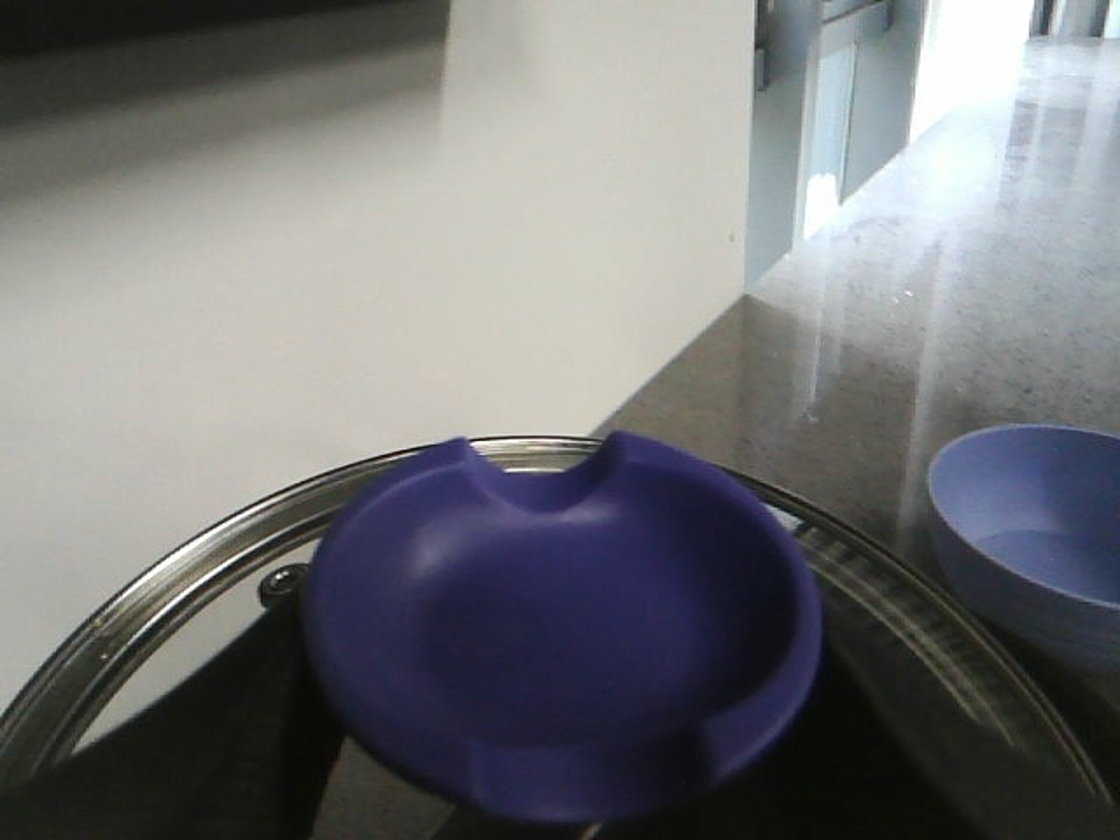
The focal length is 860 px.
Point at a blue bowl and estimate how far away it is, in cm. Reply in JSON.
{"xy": [573, 646], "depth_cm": 10.2}
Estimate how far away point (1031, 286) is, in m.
0.806
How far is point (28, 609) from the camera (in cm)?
29.8
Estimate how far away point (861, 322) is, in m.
0.755
